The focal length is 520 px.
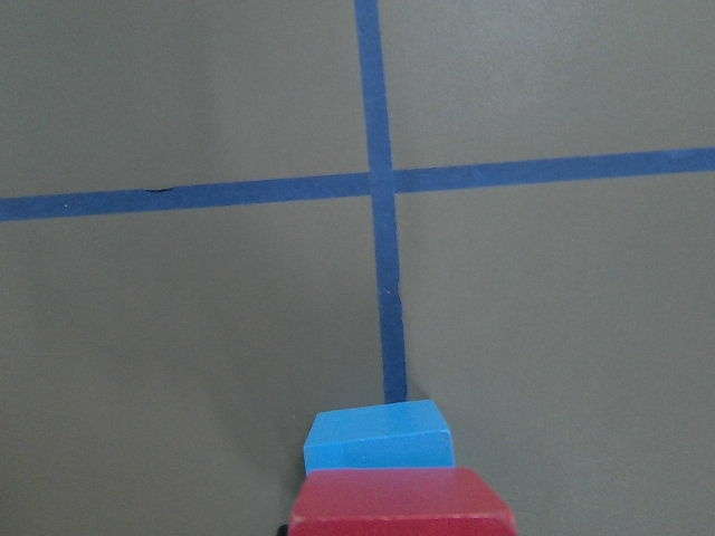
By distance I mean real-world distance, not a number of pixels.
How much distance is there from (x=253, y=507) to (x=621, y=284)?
0.601 feet

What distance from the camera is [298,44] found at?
22.5 centimetres

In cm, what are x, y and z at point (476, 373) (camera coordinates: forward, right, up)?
(22.0, 5.0, -4.4)

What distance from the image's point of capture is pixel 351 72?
0.735 feet

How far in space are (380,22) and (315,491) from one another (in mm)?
188

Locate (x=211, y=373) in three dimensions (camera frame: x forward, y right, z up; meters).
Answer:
(0.223, -0.063, -0.044)

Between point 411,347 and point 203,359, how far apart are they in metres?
0.09

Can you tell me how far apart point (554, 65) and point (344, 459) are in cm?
18.2

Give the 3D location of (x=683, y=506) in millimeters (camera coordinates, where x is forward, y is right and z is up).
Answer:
(217, 137, -100)

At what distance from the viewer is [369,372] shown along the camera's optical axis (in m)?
0.22

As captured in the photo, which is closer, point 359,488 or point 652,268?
point 359,488

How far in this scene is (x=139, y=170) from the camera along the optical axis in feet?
0.74

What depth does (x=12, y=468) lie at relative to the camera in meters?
0.22

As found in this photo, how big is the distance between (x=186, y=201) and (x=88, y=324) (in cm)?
6.8

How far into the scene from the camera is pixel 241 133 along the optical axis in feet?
0.74

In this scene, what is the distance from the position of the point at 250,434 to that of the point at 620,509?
159 millimetres

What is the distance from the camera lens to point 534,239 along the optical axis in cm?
22.1

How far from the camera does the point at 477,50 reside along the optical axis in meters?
0.22

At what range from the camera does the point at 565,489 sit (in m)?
0.22

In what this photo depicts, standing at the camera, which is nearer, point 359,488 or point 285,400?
point 359,488

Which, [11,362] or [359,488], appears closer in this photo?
[359,488]
